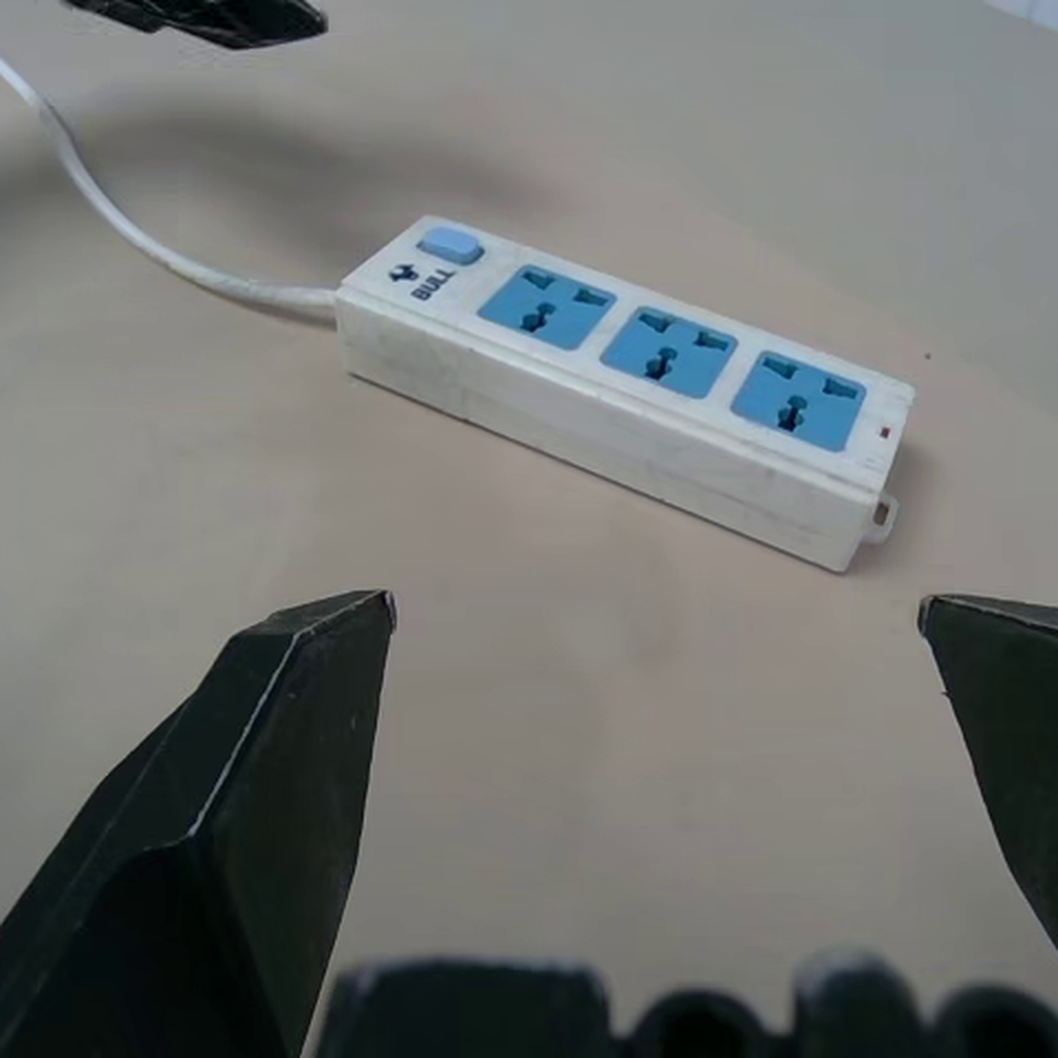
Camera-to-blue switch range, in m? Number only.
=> 0.292
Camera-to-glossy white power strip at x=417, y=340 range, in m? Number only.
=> 0.274
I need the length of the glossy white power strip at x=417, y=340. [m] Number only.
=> 0.176
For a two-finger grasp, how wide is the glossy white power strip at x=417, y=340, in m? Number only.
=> 0.062
